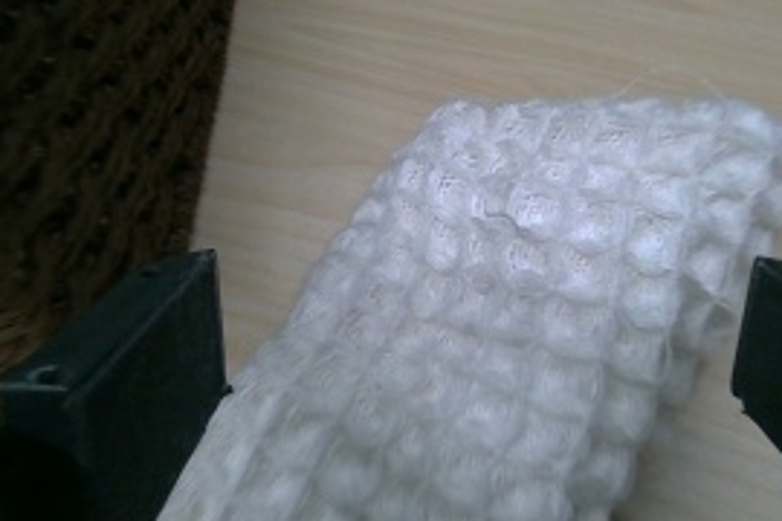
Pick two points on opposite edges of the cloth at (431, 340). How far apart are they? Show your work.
Actual span ~ 7.5 cm
Edge pixels: (312, 280), (640, 447)
Apparent span = sqrt((640 - 312)**2 + (447 - 280)**2) = 368 px
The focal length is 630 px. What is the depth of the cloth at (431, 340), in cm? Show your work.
Depth = focal length * actual span / apparent span = 630 * 7.5 / 368 = 12.8 cm
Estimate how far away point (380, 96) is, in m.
0.215
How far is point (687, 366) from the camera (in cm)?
12.3
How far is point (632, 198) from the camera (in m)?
0.129
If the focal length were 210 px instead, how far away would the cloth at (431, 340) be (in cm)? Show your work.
Depth = focal length * actual span / apparent span = 210 * 7.5 / 368 = 4.3 cm
